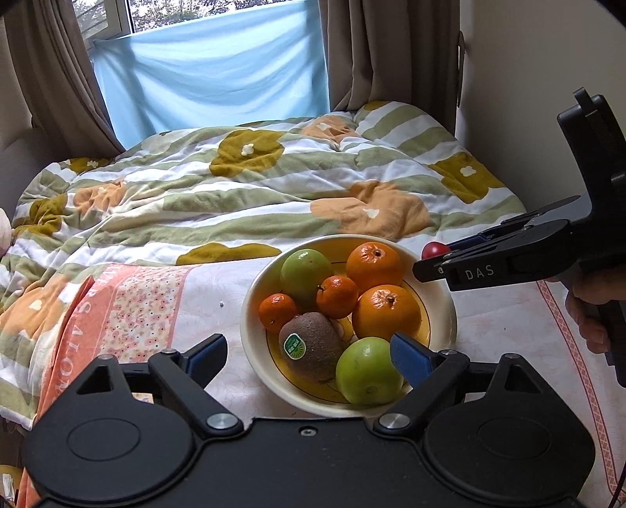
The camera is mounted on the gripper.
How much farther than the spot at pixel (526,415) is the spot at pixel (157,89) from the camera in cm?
106.6 centimeters

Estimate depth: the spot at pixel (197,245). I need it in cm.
67.9 centimeters

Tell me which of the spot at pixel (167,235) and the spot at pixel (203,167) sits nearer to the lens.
the spot at pixel (167,235)

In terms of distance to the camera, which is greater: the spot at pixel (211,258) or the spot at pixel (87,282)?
the spot at pixel (211,258)

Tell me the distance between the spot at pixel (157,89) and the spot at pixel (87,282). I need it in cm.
128.5 centimeters

